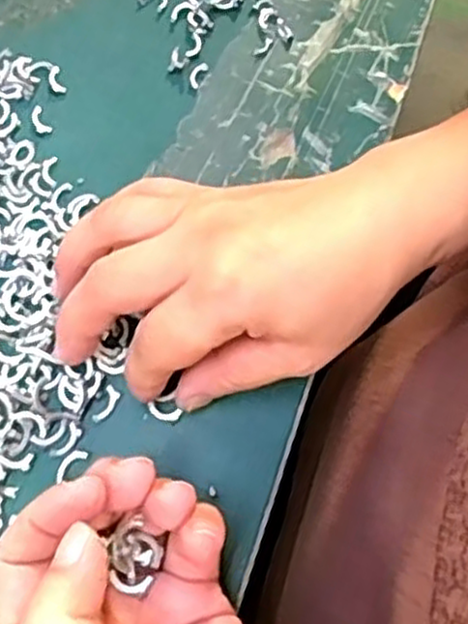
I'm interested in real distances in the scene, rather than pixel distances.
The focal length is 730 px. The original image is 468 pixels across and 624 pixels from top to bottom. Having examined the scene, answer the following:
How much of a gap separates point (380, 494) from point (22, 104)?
24.1 centimetres

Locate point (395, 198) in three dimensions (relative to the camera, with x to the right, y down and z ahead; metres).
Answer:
(0.060, -0.042, 0.264)

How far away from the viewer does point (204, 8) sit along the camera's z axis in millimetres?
354

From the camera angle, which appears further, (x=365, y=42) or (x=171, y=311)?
(x=365, y=42)

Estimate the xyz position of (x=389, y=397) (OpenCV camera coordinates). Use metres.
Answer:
(0.076, 0.039, 0.362)

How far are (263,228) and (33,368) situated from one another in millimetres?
116

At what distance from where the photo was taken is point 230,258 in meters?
0.245

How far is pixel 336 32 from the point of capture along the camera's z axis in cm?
35.3

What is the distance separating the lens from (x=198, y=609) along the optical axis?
0.265 m

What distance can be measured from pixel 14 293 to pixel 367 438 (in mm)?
176

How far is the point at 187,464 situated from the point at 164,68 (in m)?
0.183

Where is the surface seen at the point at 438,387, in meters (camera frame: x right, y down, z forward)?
(0.091, 0.031, 0.329)

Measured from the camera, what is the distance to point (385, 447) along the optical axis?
0.347m

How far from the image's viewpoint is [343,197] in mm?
269

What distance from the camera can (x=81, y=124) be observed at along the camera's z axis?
34.2 centimetres

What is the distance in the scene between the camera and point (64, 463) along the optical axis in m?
0.301

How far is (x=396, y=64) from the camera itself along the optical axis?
1.141 feet

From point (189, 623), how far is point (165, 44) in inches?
9.79

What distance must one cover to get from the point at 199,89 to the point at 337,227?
12.9cm
